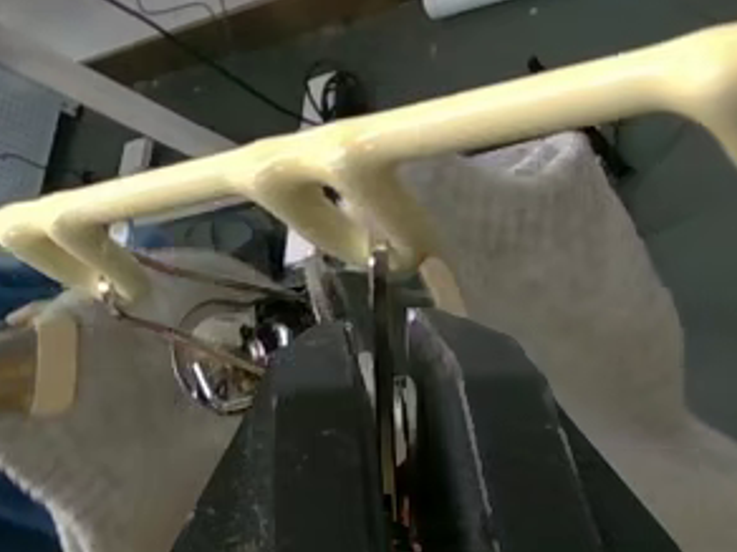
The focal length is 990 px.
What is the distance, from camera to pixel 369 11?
1425mm

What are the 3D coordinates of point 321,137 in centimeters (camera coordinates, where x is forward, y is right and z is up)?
(10.6, -0.5, 1.5)

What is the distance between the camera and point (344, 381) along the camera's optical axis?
81 mm

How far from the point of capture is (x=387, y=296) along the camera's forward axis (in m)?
0.10

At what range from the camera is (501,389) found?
8.1 cm

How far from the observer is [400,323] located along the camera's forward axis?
0.10 m

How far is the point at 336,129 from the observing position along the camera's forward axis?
0.346 ft

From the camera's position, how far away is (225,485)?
7.4 cm

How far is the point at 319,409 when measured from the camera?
7.7 cm

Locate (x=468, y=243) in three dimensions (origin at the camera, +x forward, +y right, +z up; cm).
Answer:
(12.1, 1.2, 0.4)

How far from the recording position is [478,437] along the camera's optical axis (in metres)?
0.07
